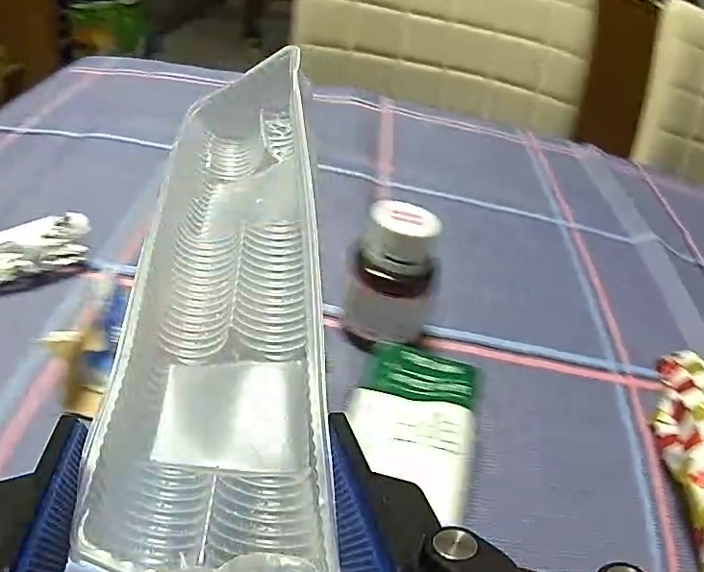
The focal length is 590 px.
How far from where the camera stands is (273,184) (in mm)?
198

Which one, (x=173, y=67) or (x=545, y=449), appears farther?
(x=173, y=67)

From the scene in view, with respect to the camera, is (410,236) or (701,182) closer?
(410,236)

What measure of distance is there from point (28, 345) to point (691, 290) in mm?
470

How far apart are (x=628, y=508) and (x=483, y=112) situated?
60.7 centimetres

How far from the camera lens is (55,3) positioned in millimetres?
1993

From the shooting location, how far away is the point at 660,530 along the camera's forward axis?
0.245 meters

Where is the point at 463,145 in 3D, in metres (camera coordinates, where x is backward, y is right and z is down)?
(-0.548, 0.109, -0.130)

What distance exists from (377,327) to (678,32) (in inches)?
26.98

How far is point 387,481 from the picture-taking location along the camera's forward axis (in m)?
0.097

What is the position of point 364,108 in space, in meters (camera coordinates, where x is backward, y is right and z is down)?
(-0.580, 0.017, -0.177)

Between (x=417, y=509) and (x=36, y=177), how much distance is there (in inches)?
15.42

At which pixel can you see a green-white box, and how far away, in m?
[418, 420], 0.221 m

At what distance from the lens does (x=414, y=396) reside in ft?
0.764

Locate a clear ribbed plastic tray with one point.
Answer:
[226, 337]

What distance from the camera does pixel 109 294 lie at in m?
0.299

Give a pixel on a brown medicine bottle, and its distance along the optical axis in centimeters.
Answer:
(389, 275), 27.9 centimeters

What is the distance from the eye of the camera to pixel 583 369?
1.069ft

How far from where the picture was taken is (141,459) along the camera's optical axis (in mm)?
126

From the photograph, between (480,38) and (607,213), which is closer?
(607,213)
